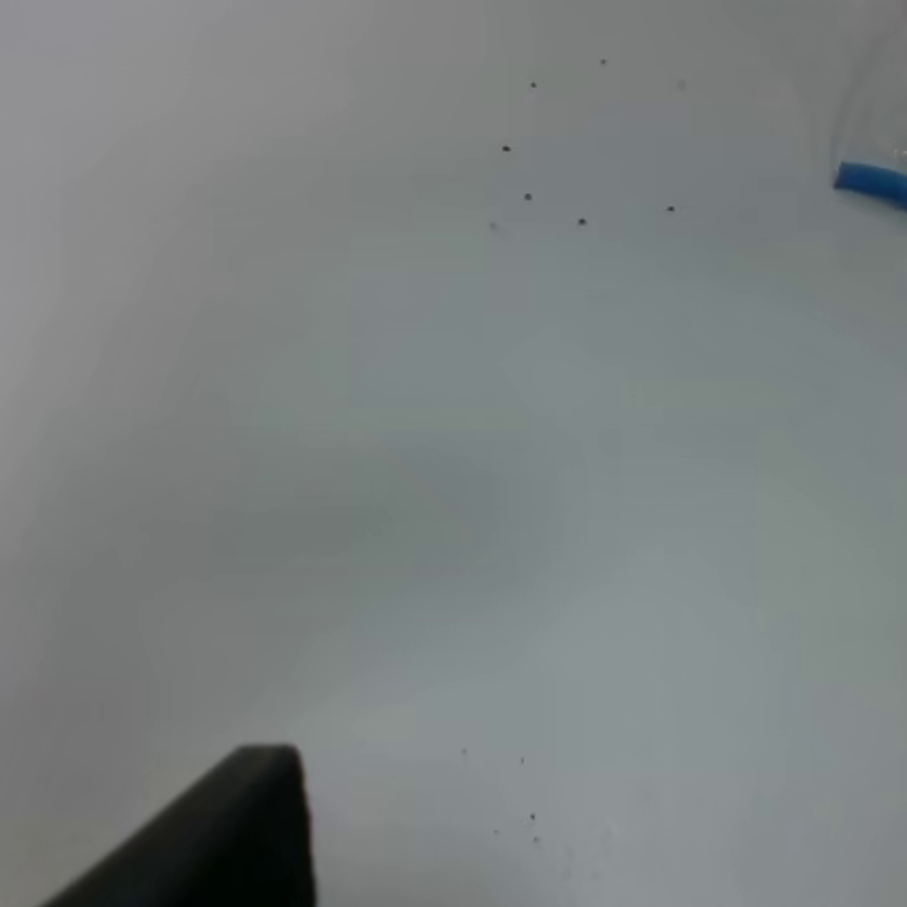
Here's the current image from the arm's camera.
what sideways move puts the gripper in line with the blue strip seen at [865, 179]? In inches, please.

For the blue strip seen at [865, 179]: 3.5 inches right.

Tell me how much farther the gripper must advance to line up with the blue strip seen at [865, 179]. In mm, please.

That'd be 408 millimetres.

